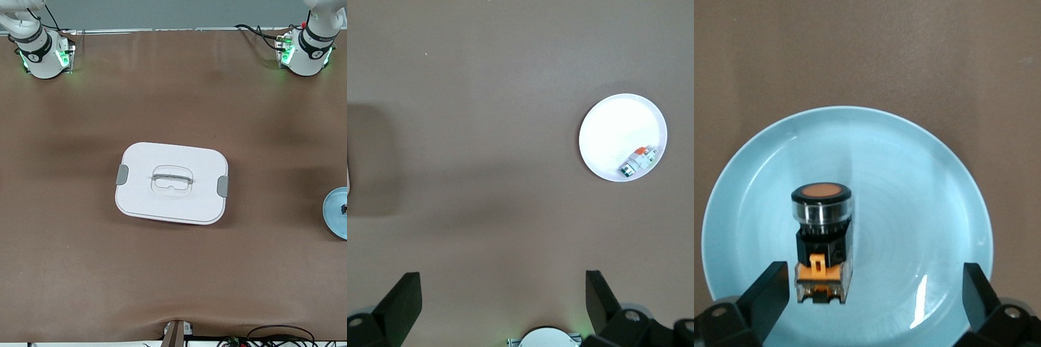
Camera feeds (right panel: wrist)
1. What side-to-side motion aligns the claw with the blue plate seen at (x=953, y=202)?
5.0 cm right
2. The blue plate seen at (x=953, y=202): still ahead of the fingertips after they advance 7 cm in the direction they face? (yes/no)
no
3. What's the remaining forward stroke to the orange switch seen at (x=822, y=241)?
approx. 0.7 cm
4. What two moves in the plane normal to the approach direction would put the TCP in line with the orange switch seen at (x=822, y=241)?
3.1 cm left, 1.9 cm up
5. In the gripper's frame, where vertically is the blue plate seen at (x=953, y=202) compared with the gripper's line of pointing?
3.5 cm up
